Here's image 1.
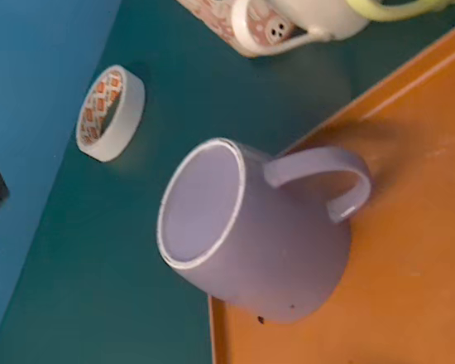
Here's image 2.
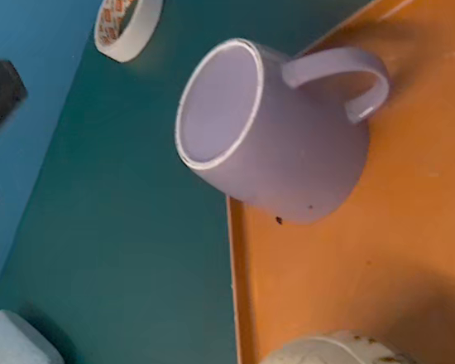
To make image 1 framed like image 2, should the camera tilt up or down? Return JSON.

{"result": "down"}

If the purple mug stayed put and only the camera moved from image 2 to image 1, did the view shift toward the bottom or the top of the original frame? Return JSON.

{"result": "the top"}

